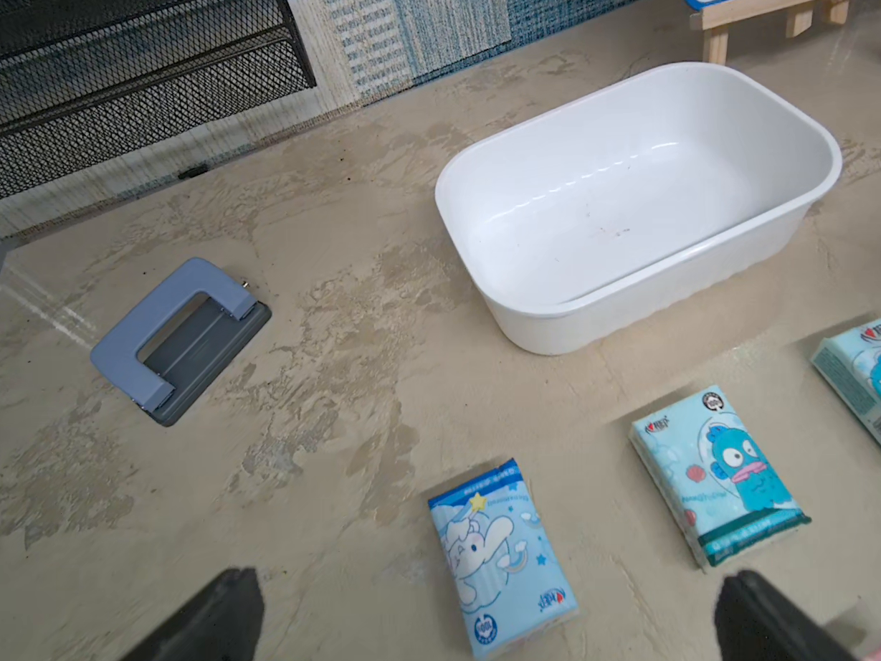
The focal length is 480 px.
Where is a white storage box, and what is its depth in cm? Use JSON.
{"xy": [579, 327], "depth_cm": 28.4}
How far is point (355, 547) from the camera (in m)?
0.270
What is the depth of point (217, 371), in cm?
35.2
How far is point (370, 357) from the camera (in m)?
0.342
